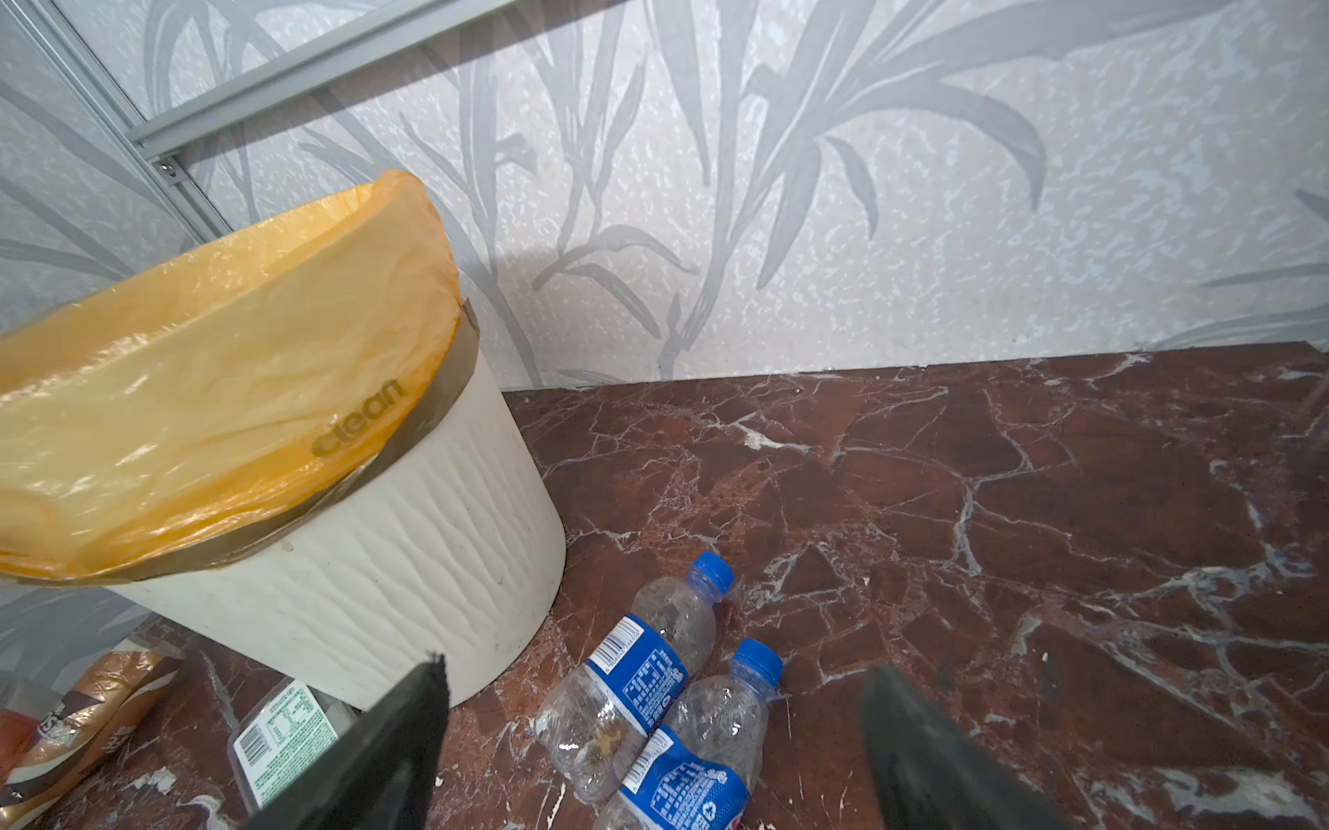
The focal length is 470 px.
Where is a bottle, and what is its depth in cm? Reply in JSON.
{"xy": [606, 704], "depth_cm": 27.6}
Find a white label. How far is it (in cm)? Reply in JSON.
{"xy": [288, 736], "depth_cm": 33.6}
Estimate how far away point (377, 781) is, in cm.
7.0
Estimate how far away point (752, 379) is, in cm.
53.7
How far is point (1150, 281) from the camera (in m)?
0.405
